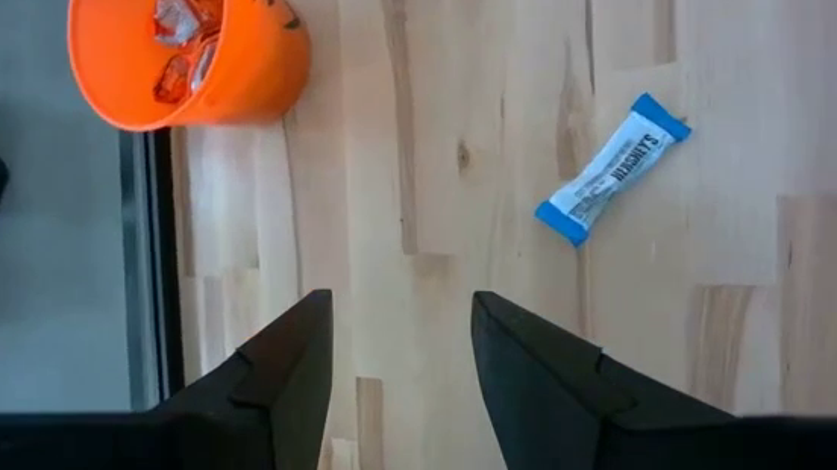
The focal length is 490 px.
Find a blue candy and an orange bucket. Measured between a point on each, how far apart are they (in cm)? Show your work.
Blue candy: pixel (611, 170), depth ≈ 28.8 cm
Orange bucket: pixel (185, 32), depth ≈ 34.8 cm
Offset across the image ≈ 29.2 cm
Depth offset = 34.8 - 28.8 = 6.0 cm
Distance = √(offset across the image² + depth offset²) = √(29.2² + 6.0²) = 29.8 cm
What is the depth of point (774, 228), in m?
0.265
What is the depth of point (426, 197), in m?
0.353
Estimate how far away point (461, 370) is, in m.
0.347
